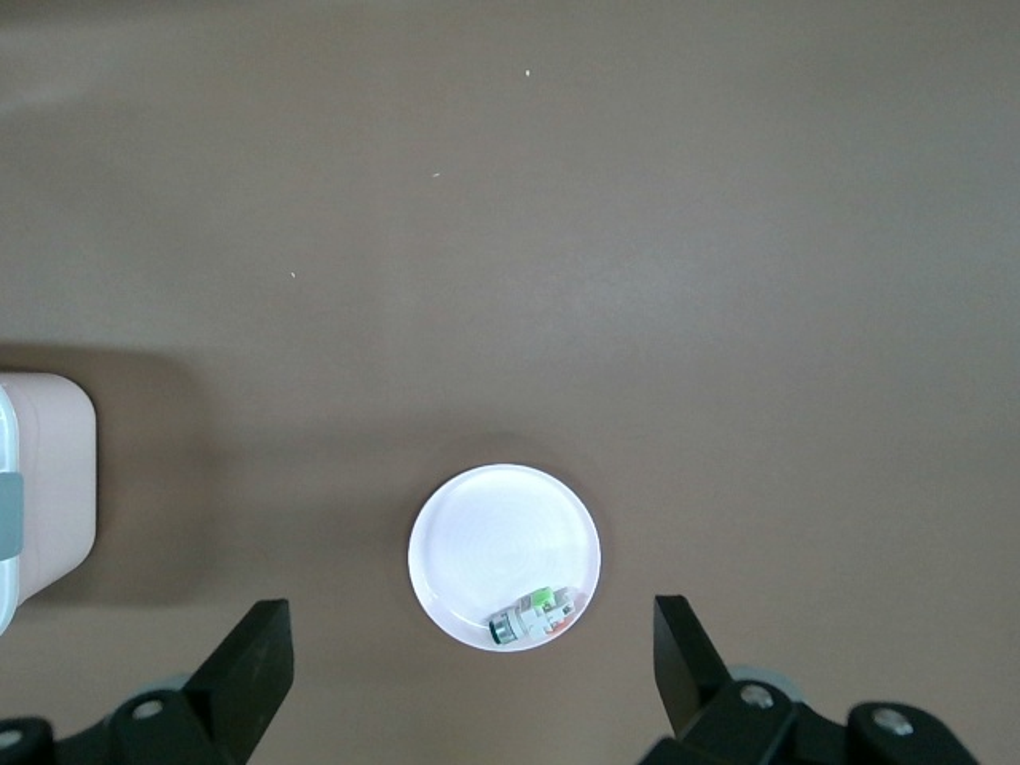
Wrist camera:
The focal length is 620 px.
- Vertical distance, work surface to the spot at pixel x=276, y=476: 0.0cm
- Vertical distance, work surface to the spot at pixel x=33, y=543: 11.3cm
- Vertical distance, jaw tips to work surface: 43.6cm
